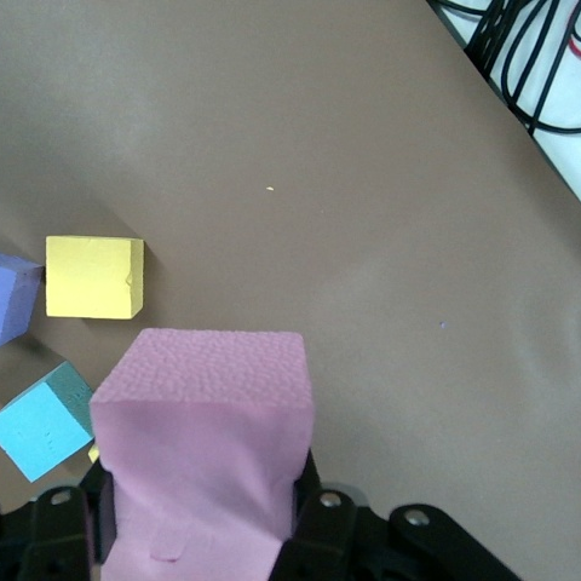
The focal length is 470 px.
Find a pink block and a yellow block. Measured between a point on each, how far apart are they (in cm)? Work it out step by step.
Pink block: at (203, 412), depth ≈ 12.0 cm
Yellow block: at (93, 272), depth ≈ 34.2 cm
Offset in the image plane ≈ 10.7 cm
Depth offset = 34.2 − 12.0 = 22.2 cm
Total distance = √(offset in the image plane² + depth offset²) = √(10.7² + 22.2²) = 24.6 cm
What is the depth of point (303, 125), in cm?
39.2
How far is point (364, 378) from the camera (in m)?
0.426
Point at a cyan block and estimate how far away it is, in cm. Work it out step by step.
Position in the image: (42, 426)
Opposite edges: (24, 392), (73, 452)
Apparent span = √((73 − 24)² + (452 − 392)²) = 77 px
Actual span ≈ 5.9 cm
Distance from the camera = focal length × actual span ÷ apparent span = 470 × 5.9 ÷ 77 = 36.0 cm
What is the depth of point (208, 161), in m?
0.393
